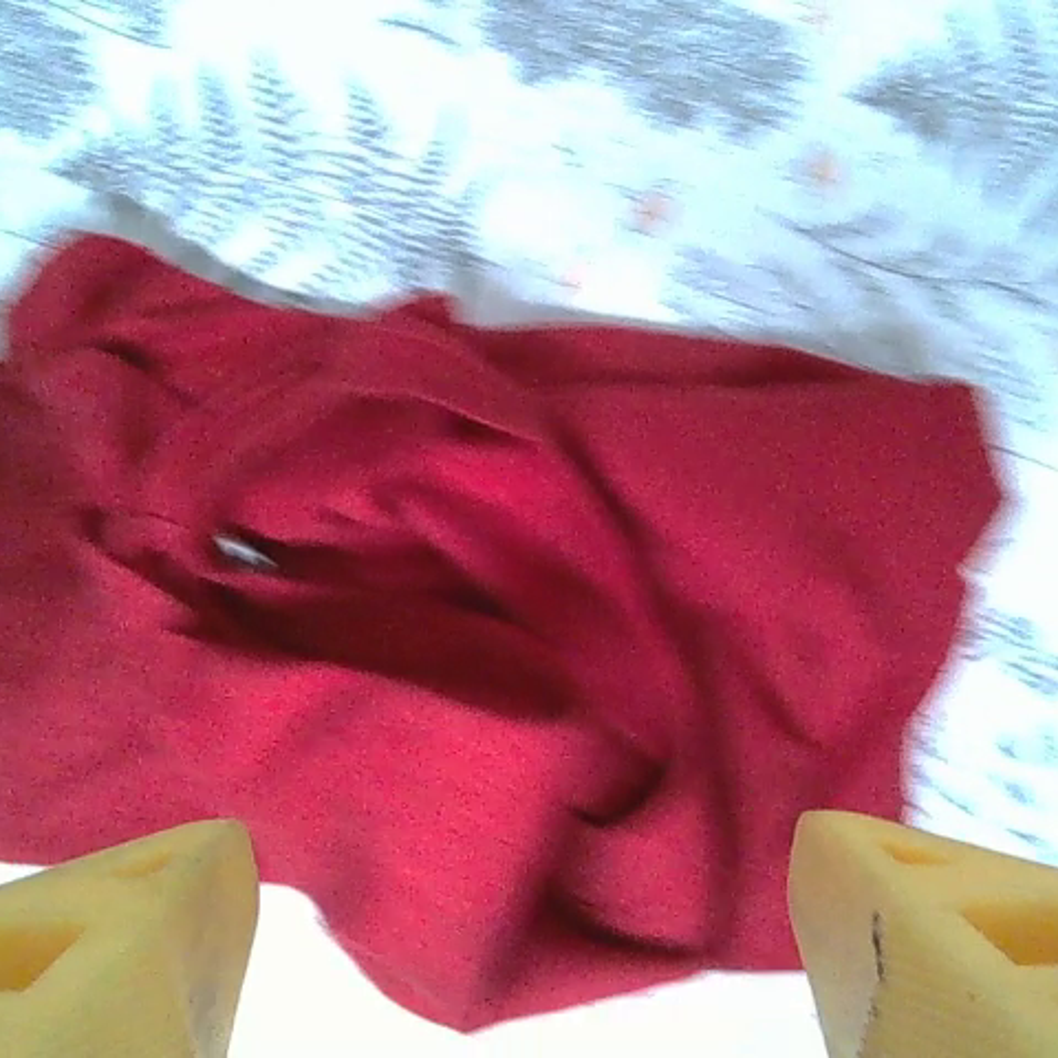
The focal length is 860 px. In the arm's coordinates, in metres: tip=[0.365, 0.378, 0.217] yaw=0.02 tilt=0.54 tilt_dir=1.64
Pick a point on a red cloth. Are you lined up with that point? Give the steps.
Red cloth: at (607, 605)
Spot straight below the gripper: (534, 728)
Offset right in the image ≈ 0.021 m
Offset up in the image ≈ 0.029 m
Image right, in the arm's axes = (cos(yaw), sin(yaw)) = (cos(0.02), sin(0.02)) = (1.000, 0.020)
Image up, in the arm's axes = (-sin(yaw), cos(yaw)) = (-0.020, 1.000)
Move = offset right × image right + offset up × image up = 0.021 × (1.000, 0.020) + 0.029 × (-0.020, 1.000) = (0.020, 0.029) m
Target = tip + move = (0.365, 0.378) + (0.020, 0.029) = (0.385, 0.407) m
Length of the move = √(0.020² + 0.029²) = 0.035 m
Lined up (within 0.02 m)? 0.035 ≥ 0.02, so no
